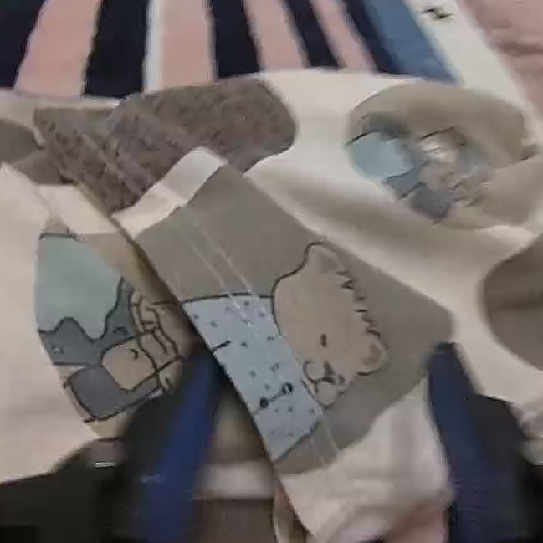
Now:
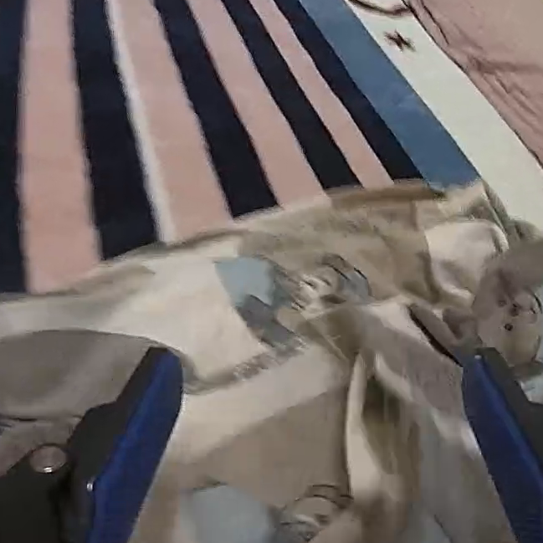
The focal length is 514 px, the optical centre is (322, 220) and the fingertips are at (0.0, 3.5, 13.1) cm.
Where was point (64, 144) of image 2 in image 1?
[80, 17]
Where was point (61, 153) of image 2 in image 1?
[75, 23]
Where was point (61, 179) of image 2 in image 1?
[67, 40]
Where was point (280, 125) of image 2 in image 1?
[290, 43]
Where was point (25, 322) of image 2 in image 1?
out of view
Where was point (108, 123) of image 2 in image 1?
[124, 10]
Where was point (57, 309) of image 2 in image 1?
[22, 104]
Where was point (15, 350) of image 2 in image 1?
out of view
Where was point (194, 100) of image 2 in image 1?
[213, 9]
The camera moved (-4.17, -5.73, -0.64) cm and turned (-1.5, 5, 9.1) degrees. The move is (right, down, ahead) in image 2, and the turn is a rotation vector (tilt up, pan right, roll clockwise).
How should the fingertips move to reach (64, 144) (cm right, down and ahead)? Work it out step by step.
In image 1: (80, 17)
Lens distortion: too large to triangulate
Estimated depth ≈ 24.3 cm
Right of the camera ≈ -13.5 cm
Down from the camera ≈ -4.0 cm
Offset = (right, down, depth) − fingertips = (-13.5, -4.0, 24.3) − (0.0, 3.5, 13.1) = (-13.5, -7.5, 11.2) cm
Between the fingers? no
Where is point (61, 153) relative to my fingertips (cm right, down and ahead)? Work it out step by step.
In image 1: (75, 23)
Lens distortion: too large to triangulate
Estimated depth ≈ 23.8 cm
Right of the camera ≈ -13.4 cm
Down from the camera ≈ -3.4 cm
Offset = (right, down, depth) − fingertips = (-13.4, -3.4, 23.8) − (0.0, 3.5, 13.1) = (-13.4, -6.9, 10.7) cm
Between the fingers? no
